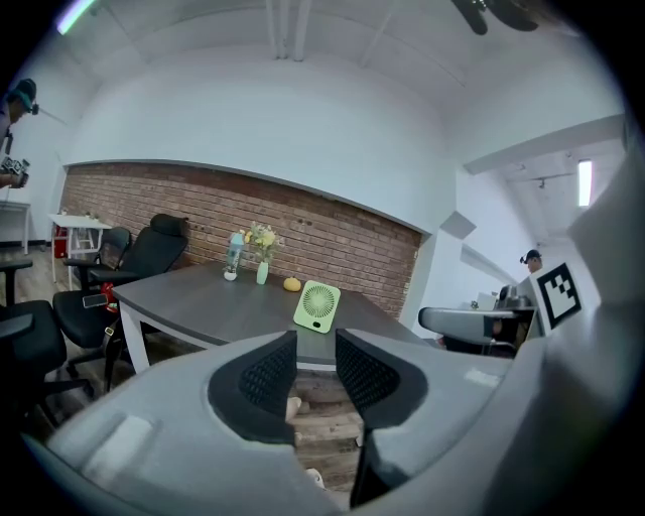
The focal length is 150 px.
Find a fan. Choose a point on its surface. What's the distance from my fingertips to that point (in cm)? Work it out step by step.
Where the fingertips would meet: at (330, 326), depth ≈ 11.0 cm
Fan: at (318, 298), depth ≈ 54.2 cm
Forward = object depth − fingertip depth = 54.2 − 11.0 = 43.2 cm
Right of the fingertips ≈ -1.4 cm
Down from the fingertips ≈ 10.2 cm
Total distance = √(forward² + right² + down²) = √(43.2² + (-1.4)² + 10.2²) = 44.4 cm
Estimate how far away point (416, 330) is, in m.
1.194
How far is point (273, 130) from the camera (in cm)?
90.9
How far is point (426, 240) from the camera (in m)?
1.282
